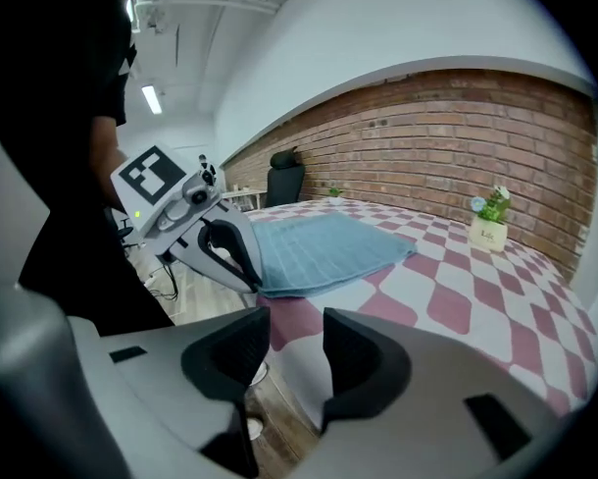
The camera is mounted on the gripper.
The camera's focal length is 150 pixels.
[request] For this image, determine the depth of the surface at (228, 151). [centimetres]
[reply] 246.7cm
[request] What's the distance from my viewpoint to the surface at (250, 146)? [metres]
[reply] 1.967m
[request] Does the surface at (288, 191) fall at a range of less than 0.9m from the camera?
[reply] no
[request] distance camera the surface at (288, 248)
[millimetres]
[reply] 312mm
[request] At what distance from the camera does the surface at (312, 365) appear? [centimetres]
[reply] 10.5cm
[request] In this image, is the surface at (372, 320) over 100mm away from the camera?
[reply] no
